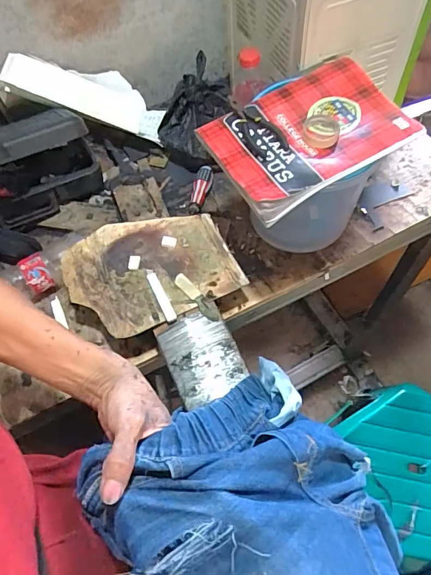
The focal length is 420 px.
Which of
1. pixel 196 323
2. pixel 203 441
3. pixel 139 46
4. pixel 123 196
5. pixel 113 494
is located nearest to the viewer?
pixel 113 494

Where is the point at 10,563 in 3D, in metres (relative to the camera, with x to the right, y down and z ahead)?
(-0.137, 0.185, 0.283)

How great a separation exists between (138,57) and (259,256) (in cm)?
50.1

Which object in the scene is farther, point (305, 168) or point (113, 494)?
point (305, 168)

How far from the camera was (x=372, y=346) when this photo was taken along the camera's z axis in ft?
4.986

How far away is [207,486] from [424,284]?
1.524 m

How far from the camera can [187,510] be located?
341 millimetres

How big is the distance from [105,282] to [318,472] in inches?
14.99

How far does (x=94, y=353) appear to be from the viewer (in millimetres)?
417

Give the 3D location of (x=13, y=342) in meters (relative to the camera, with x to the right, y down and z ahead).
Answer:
(-0.198, 0.054, 0.413)

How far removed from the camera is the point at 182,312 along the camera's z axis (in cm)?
59.7

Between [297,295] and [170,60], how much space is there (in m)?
0.558

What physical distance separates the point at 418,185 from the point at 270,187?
0.397 meters

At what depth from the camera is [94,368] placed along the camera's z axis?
1.340ft

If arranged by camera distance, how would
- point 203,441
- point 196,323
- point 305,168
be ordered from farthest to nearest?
point 196,323 → point 305,168 → point 203,441

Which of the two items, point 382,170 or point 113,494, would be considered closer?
point 113,494

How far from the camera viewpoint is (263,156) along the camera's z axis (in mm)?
541

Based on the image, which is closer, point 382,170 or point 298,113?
point 298,113

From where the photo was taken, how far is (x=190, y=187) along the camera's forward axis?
0.777m

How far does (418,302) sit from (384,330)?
18.0 cm

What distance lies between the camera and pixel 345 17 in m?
0.572

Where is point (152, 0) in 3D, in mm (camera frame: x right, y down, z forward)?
(-115, -522, 770)

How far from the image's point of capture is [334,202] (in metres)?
0.702
